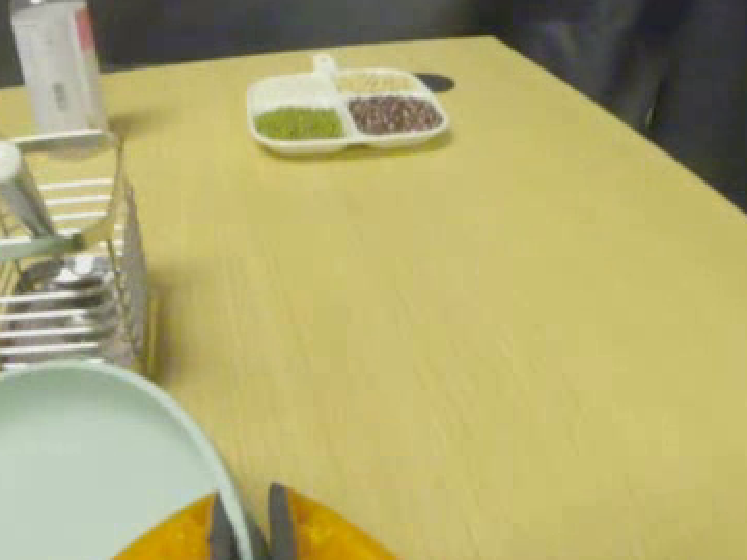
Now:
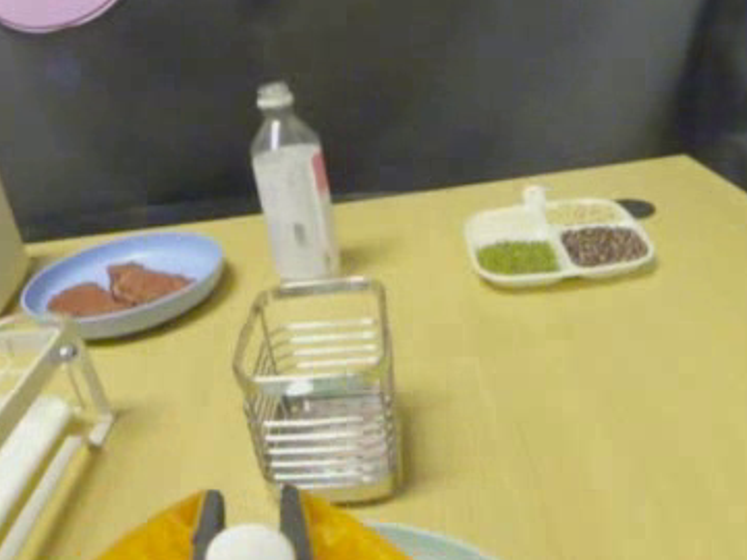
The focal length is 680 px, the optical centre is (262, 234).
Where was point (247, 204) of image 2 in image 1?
[12, 69]
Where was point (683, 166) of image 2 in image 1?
[489, 47]
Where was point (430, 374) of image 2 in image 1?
[194, 247]
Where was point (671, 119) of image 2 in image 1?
[479, 1]
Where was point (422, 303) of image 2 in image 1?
[190, 171]
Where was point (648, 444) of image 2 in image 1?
[439, 328]
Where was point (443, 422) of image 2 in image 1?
[204, 300]
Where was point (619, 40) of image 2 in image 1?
out of view
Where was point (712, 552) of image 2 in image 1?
[525, 454]
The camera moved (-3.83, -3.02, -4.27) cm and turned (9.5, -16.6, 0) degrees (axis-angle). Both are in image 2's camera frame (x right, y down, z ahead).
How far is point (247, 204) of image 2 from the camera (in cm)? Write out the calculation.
Match in image 1: (12, 69)
Lens distortion: too large to triangulate
Estimated depth ≈ 90.8 cm
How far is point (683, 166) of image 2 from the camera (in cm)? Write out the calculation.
Match in image 1: (489, 47)
Lens distortion: too large to triangulate
Estimated depth ≈ 64.7 cm
